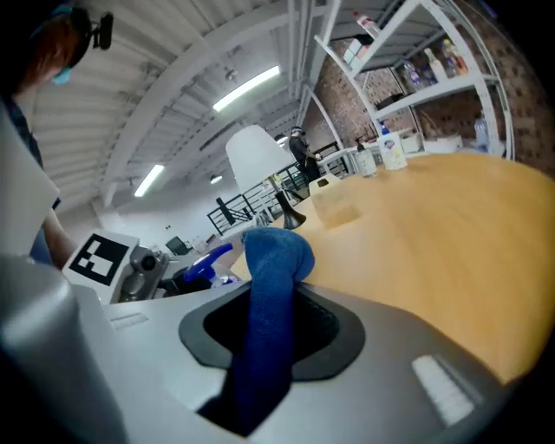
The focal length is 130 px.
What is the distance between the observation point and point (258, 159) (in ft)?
1.148

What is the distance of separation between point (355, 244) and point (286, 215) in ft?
0.893

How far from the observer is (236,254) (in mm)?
2363

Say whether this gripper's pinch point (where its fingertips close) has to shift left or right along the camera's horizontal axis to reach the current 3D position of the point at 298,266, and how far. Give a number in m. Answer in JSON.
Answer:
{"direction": "right", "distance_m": 0.026}

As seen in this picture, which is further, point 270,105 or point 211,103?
point 270,105

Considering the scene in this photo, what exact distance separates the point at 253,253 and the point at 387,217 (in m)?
0.309

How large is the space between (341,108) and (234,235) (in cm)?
379.1

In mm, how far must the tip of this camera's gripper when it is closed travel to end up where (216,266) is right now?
84

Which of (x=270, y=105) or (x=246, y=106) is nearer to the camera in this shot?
(x=246, y=106)

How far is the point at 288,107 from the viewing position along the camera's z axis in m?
3.366

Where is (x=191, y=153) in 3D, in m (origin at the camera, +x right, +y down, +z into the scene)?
(-2.271, -1.749, 2.959)

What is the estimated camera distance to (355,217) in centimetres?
32.0

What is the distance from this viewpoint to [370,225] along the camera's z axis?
0.258 metres

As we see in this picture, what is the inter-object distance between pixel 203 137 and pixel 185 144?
1.875 feet

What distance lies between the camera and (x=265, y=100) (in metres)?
2.561

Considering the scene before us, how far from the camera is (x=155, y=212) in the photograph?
310.9 cm

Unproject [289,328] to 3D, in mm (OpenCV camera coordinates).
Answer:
(9, 78, 76)

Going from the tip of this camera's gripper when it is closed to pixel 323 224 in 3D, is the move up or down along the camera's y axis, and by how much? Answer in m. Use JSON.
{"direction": "up", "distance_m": 0.035}

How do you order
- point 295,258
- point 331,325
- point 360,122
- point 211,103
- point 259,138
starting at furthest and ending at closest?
point 211,103, point 360,122, point 259,138, point 295,258, point 331,325

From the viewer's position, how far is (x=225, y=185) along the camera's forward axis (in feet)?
15.102

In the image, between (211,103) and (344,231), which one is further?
(211,103)

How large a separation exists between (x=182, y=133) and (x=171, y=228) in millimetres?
2748

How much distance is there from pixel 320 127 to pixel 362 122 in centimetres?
174.7

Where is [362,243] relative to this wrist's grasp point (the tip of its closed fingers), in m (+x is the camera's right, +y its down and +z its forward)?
(0.181, -0.002, 0.129)

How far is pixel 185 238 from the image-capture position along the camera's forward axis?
12.270 feet

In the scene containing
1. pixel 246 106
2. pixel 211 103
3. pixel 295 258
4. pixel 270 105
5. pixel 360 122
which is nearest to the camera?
pixel 295 258

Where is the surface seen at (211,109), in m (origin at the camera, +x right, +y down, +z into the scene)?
(-1.371, -2.303, 2.146)
